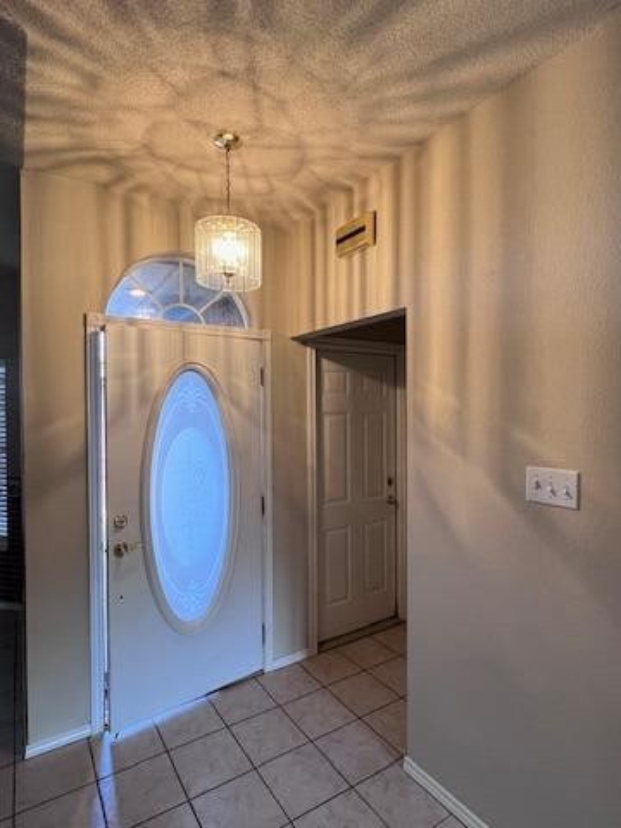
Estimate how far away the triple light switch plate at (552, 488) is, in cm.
139.9
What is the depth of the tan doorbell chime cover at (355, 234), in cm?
219.3
